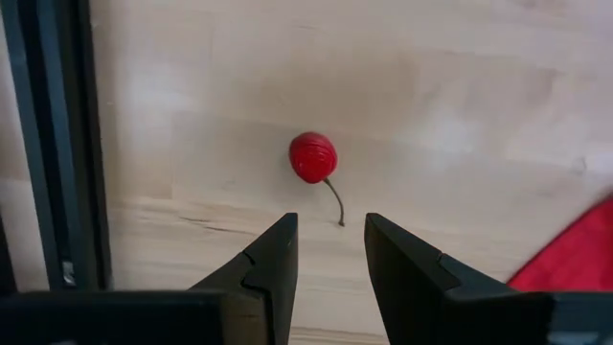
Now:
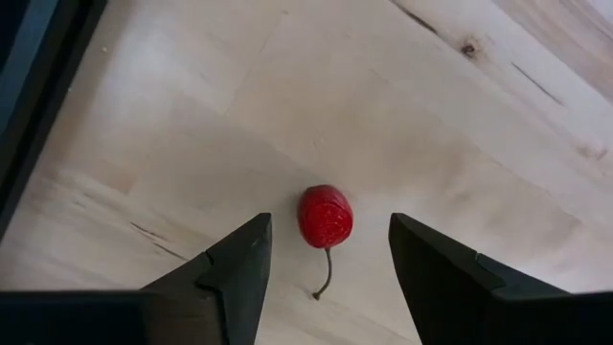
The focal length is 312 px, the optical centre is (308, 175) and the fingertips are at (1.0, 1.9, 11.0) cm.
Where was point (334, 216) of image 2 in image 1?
[316, 154]
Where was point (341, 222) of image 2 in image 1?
[324, 156]
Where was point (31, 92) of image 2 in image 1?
[79, 153]
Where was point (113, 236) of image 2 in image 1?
[176, 232]
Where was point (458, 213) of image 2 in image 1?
[430, 111]
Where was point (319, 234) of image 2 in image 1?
[313, 172]
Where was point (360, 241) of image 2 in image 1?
[351, 165]
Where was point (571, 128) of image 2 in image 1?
out of view
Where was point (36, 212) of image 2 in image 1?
[121, 235]
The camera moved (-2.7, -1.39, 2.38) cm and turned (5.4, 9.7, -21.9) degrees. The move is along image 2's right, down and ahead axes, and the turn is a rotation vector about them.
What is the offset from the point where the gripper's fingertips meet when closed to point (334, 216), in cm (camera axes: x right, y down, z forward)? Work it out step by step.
Match in image 1: (316, 154)
Lens distortion: small
With the camera's turn undone = (316, 154) rotated by (-5.4, -9.7, 21.9) degrees = (266, 177)
Parallax in x = 266 - 334 = -68 px
Pixels from centre = 266 - 308 = -42 px
Depth = (focal length · move right - pixels from centre · move ahead) / parallax = (312 · (-2.7) - (-42) · 2.38) / (-68) = (-842.4 - (-99.96)) / (-68) = -742.44 / (-68) = 10.9 cm
Right of the camera = (x - centre x) · depth / focal length = (334 - 308) · 10.9 / 312 = 0.9 cm
Down from the camera = (y - centre y) · depth / focal length = (216 - 175) · 10.9 / 312 = 1.4 cm
From the fingertips = (right, down, depth) - fingertips = (0.9, 1.4, 10.9) - (1.0, 1.9, 11.0) = (-0.1, -0.5, -0.1) cm
Between the fingers? yes
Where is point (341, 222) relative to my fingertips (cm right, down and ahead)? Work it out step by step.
Match in image 1: (324, 156)
Lens distortion: small
With the camera's turn undone = (324, 156) rotated by (-5.4, -9.7, 21.9) degrees = (273, 182)
Parallax in x = 273 - 341 = -68 px
Pixels from centre = 273 - 308 = -35 px
Depth = (focal length · move right - pixels from centre · move ahead) / parallax = (312 · (-2.7) - (-35) · 2.38) / (-68) = (-842.4 - (-83.3)) / (-68) = -759.1 / (-68) = 11.2 cm
Right of the camera = (x - centre x) · depth / focal length = (341 - 308) · 11.2 / 312 = 1.2 cm
Down from the camera = (y - centre y) · depth / focal length = (222 - 175) · 11.2 / 312 = 1.7 cm
From the fingertips = (right, down, depth) - fingertips = (1.2, 1.7, 11.2) - (1.0, 1.9, 11.0) = (0.2, -0.2, 0.2) cm
Between the fingers? yes
